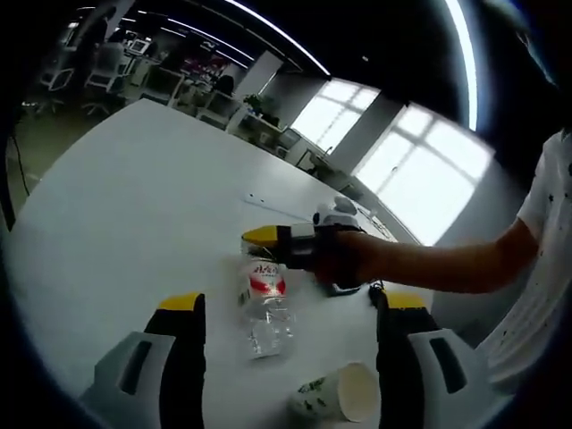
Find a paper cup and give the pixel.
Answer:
[342,402]

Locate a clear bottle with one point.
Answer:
(266, 304)

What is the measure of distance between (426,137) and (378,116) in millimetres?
972

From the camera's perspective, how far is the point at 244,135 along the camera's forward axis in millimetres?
4333

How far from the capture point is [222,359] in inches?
5.60

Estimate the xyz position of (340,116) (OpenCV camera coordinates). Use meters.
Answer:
(1.036, -2.006, 3.481)

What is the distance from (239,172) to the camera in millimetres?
561

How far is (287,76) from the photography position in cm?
529.2

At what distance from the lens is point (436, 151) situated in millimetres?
2035

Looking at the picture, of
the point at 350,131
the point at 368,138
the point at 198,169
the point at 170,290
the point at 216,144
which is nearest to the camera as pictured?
the point at 170,290

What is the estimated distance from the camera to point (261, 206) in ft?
1.577

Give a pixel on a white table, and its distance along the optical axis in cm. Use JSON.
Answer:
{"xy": [134, 206], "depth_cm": 21.0}

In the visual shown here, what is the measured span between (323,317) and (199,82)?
10.668ft

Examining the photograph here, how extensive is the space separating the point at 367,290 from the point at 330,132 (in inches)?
145.01

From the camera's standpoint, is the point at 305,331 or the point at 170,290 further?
the point at 305,331

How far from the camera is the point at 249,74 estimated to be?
4464mm

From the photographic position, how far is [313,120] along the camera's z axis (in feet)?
13.270

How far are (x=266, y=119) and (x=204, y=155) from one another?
134.92 inches

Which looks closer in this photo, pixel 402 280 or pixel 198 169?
pixel 402 280

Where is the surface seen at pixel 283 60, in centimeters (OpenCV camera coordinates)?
(-24.5, -484.3, 454.1)
